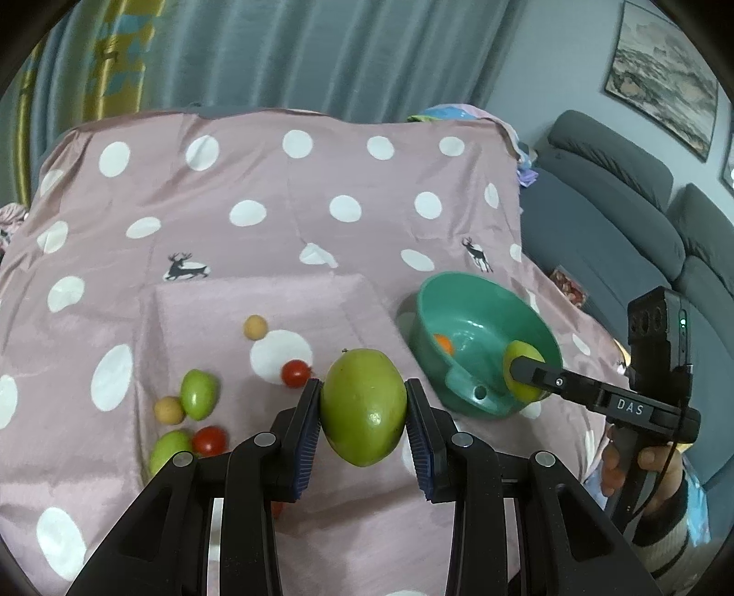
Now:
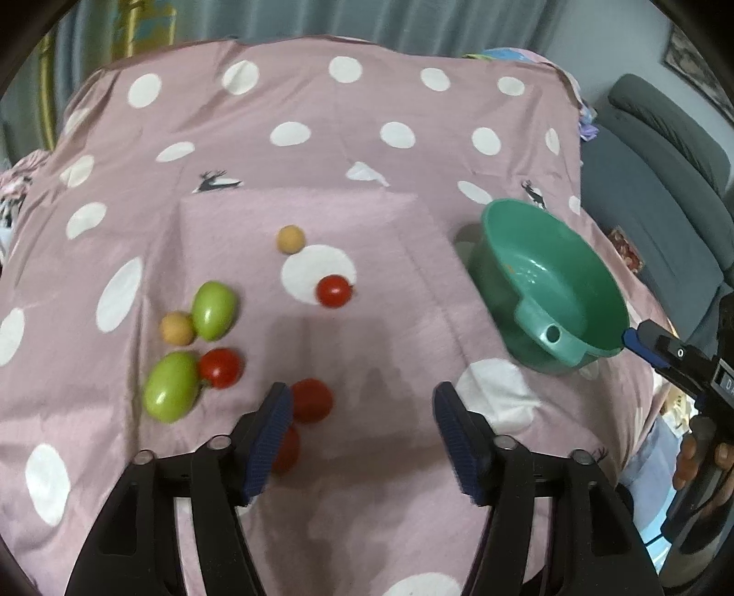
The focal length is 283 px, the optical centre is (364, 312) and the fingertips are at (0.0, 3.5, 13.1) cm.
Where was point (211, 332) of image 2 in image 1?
[199, 412]
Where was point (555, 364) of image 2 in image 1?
[488, 414]
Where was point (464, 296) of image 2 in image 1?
[405, 368]
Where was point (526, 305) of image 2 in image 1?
[455, 372]
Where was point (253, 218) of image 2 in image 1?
[222, 306]
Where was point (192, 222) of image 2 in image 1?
[169, 310]
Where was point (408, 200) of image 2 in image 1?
[355, 281]
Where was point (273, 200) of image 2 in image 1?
[239, 289]
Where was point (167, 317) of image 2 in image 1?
[160, 401]
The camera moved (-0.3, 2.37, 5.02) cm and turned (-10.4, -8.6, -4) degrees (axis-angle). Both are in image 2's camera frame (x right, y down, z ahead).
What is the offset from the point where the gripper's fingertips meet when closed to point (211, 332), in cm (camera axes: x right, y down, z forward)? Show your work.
Match in image 1: (199, 412)
Lens distortion: too large to triangulate
Depth by eye: about 18.3 cm
Right of the camera: about -11.0 cm
Down from the camera: about 1.4 cm
From the fingertips = (right, down, depth) - fingertips = (-11.0, 1.4, 18.3) - (0.0, 3.5, 13.1) = (-11.0, -2.1, 5.2) cm
Between the fingers? no
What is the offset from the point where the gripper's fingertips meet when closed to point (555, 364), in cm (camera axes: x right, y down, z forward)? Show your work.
Match in image 1: (488, 414)
Lens distortion: too large to triangulate
Depth by eye: about 19.9 cm
Right of the camera: about 16.3 cm
Down from the camera: about 4.4 cm
From the fingertips = (right, down, depth) - fingertips = (16.3, 4.4, 19.9) - (0.0, 3.5, 13.1) = (16.3, 0.9, 6.8) cm
Between the fingers? no
